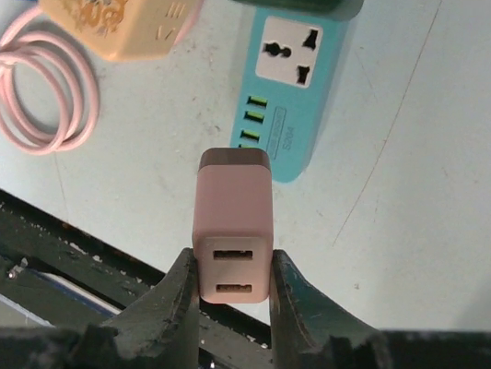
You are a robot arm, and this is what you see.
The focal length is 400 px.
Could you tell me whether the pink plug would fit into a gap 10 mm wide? No
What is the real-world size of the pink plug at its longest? Roughly 54 mm at its longest.
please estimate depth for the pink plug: 119 mm, roughly.
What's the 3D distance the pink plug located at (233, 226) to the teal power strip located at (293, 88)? approx 139 mm
